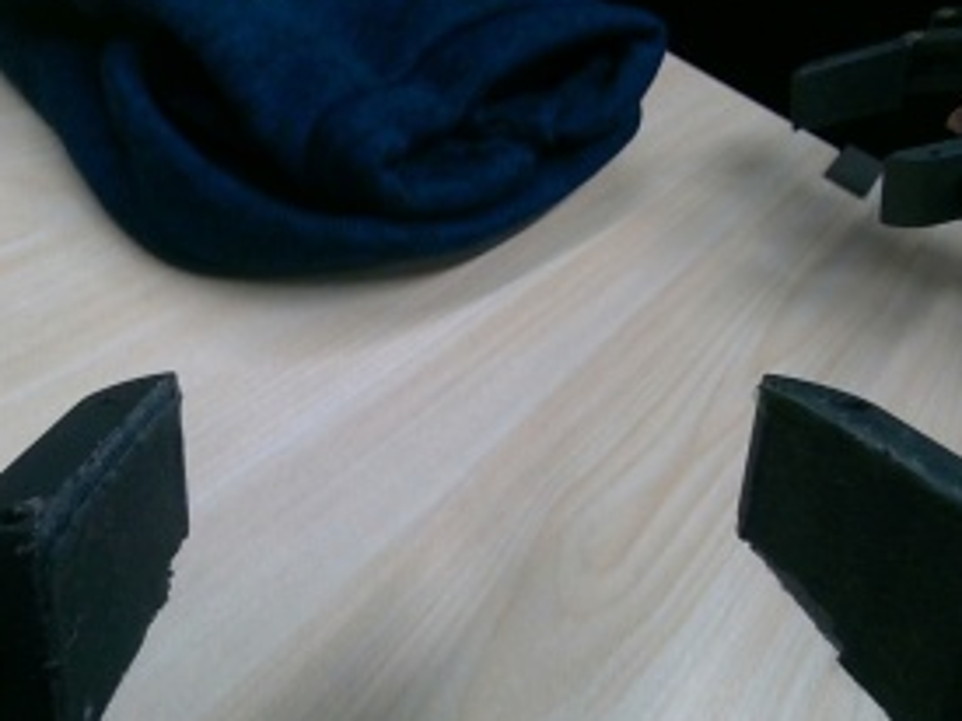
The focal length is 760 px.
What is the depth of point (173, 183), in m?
0.185
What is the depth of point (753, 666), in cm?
16.5
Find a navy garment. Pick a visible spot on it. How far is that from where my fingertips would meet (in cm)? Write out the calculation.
Where the fingertips would meet: at (463, 421), depth ≈ 11.4 cm
Navy garment: at (323, 92), depth ≈ 20.2 cm
Forward = object depth - fingertip depth = 20.2 - 11.4 = 8.8 cm
Right of the fingertips ≈ -3.0 cm
Down from the fingertips ≈ -8.2 cm
Straight-line distance = √(forward² + right² + down²) = √(8.8² + (-3.0)² + (-8.2)²) = 12.4 cm
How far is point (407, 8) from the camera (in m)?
0.245
